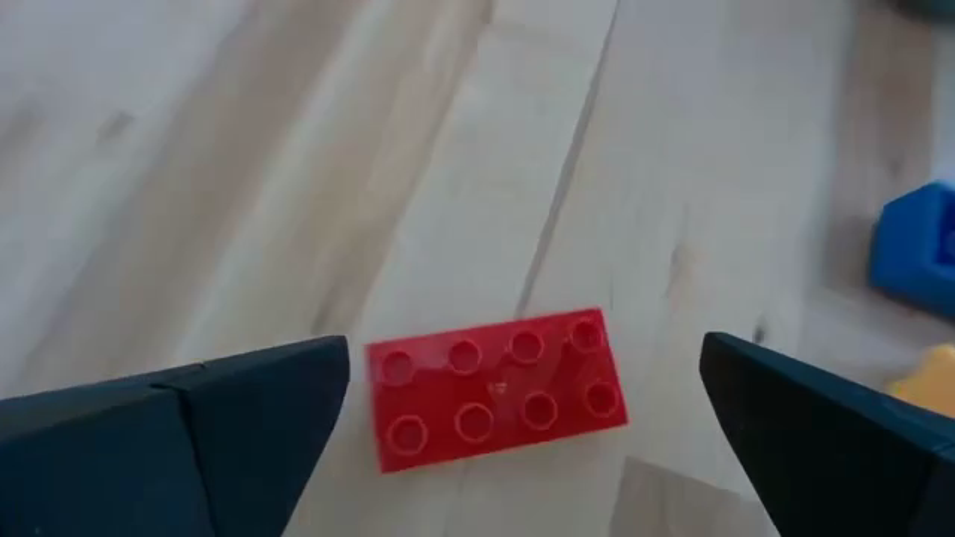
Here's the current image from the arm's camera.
From the end effector fingertips to the blue block seen at (913, 240) it is 13 cm.
